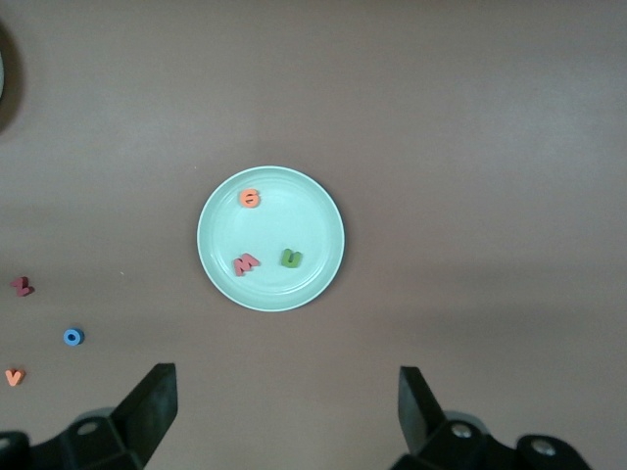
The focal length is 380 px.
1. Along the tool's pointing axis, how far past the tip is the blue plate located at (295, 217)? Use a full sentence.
Projected onto the approach axis, the distance from the fingertips to the blue plate located at (295, 217) comes to 36.6 cm.
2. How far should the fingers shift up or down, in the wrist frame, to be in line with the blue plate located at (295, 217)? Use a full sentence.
Aligning the fingers with the blue plate located at (295, 217), as seen in the wrist camera, takes a vertical move of 4.3 cm up.
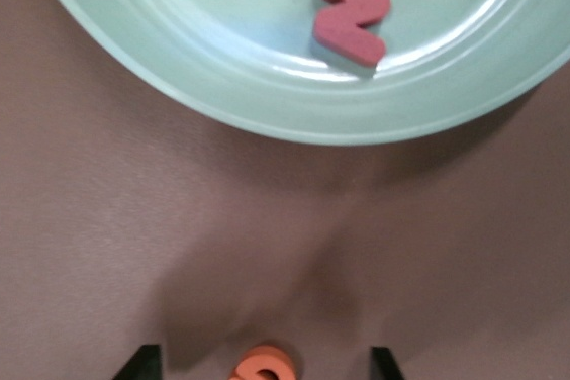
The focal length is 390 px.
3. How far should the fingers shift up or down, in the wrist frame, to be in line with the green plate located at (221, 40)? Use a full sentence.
Aligning the fingers with the green plate, as seen in the wrist camera, takes a vertical move of 12.1 cm up.
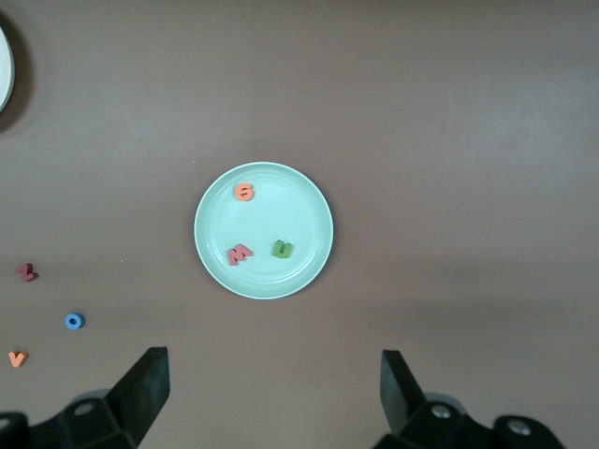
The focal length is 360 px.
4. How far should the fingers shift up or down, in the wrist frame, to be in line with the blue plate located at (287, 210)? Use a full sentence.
Aligning the fingers with the blue plate located at (287, 210), as seen in the wrist camera, takes a vertical move of 3.9 cm up.
